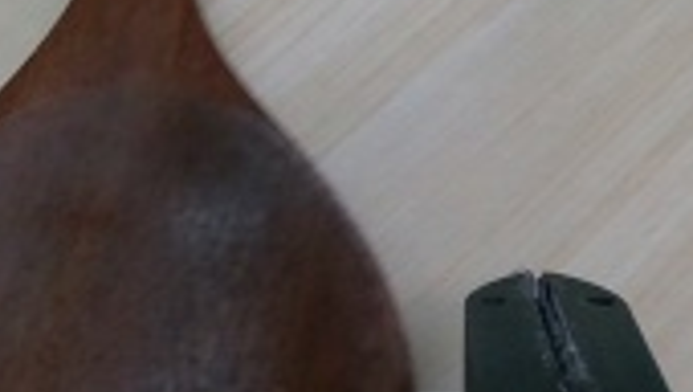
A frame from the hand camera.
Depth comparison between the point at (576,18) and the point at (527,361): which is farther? The point at (576,18), by depth.
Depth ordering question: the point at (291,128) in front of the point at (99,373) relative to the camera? No.
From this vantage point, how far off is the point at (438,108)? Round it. The camera is 15 centimetres from the point at (438,108).
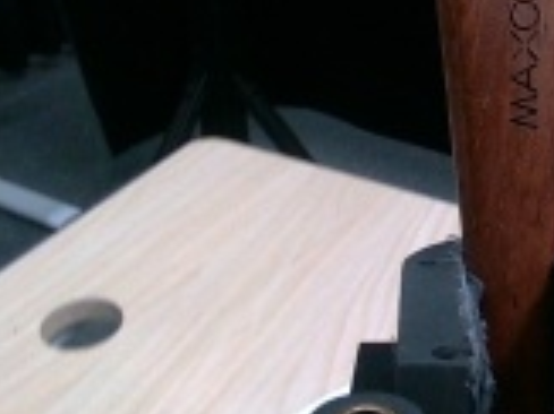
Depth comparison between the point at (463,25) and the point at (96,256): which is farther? The point at (96,256), by depth.
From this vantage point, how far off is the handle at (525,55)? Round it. The camera is 8 centimetres from the handle at (525,55).
